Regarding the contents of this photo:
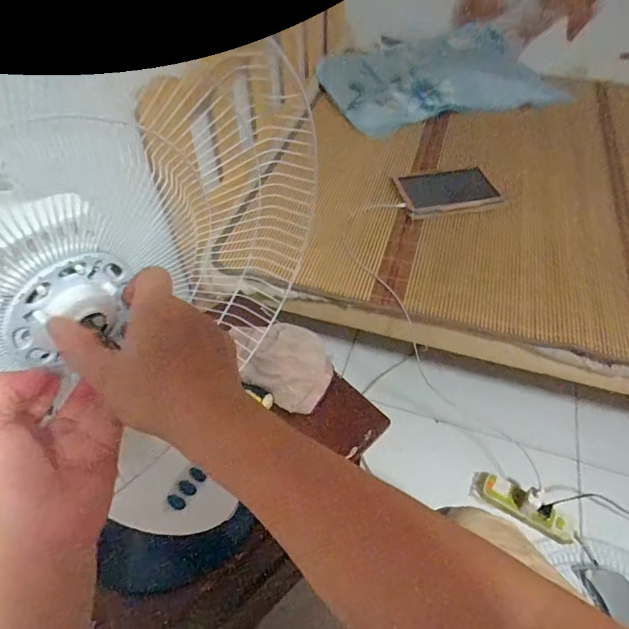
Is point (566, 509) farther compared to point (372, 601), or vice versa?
point (566, 509)

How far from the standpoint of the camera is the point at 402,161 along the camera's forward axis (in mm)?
1135

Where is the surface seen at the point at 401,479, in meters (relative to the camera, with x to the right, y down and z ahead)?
(0.221, 0.419, 1.152)

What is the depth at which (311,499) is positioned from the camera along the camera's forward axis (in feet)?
0.872

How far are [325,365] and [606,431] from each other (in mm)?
886

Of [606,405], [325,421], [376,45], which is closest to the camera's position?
[325,421]

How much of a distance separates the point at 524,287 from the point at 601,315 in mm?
168

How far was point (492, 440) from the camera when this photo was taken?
1048mm

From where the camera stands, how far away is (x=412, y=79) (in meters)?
1.303

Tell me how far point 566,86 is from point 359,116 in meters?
0.625

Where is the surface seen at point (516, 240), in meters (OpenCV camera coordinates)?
(0.426, -0.156, 0.960)

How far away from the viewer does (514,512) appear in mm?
943

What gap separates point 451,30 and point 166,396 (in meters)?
1.637

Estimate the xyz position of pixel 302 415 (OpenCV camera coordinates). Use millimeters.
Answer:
(-16, 134, 606)

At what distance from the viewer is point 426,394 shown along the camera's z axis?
1.122 meters

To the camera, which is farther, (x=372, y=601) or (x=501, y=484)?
(x=501, y=484)

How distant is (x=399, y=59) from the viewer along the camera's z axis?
1.338m

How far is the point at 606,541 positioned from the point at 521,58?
1378 mm

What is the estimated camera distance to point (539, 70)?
4.627 ft

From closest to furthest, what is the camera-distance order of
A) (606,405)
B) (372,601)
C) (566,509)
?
(372,601) < (566,509) < (606,405)

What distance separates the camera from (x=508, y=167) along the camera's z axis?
1.132 metres

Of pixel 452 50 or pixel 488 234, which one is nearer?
pixel 488 234

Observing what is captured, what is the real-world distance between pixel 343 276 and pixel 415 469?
54.3 centimetres
